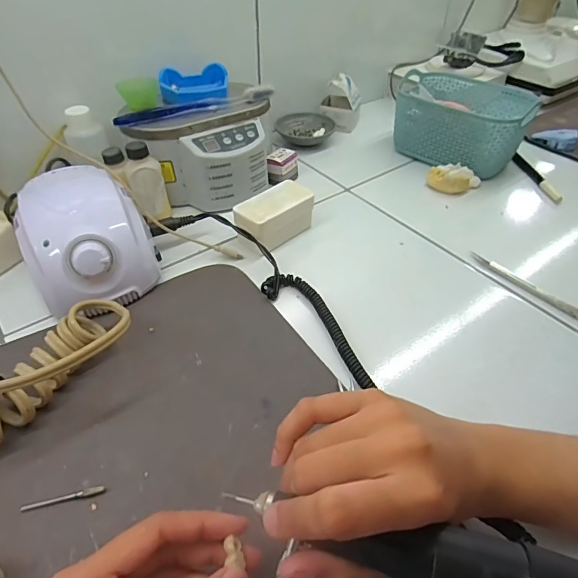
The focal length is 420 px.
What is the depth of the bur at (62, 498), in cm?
25.7
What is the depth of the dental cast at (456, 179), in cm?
52.7
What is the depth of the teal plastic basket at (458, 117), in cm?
57.0
